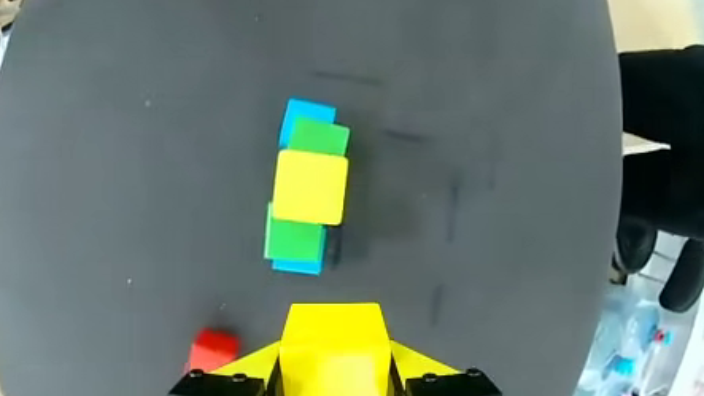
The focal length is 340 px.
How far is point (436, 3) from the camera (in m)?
0.232
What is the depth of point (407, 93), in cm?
23.6
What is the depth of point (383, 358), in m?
0.087
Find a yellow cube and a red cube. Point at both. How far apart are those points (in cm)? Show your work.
Yellow cube: at (310, 183), depth ~ 14.3 cm
Red cube: at (215, 347), depth ~ 20.8 cm
Difference across the image ~ 12.7 cm
Depth difference = 20.8 - 14.3 = 6.5 cm
Total distance = sqrt(difference across the image**2 + depth difference**2) = sqrt(12.7**2 + 6.5**2) = 14.3 cm
